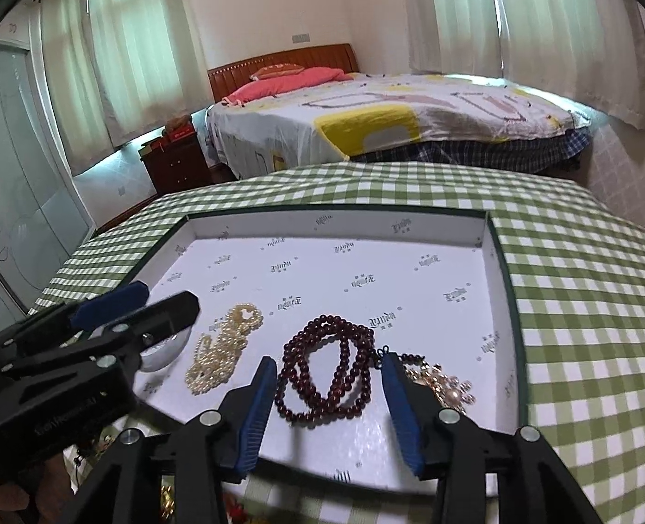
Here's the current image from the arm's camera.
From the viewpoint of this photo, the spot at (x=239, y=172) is 1.32 metres away.
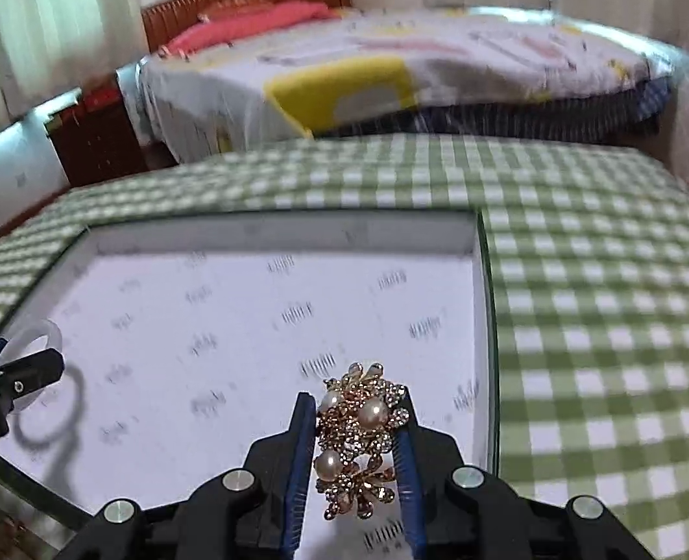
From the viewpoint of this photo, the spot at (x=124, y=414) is 0.19 metres away.
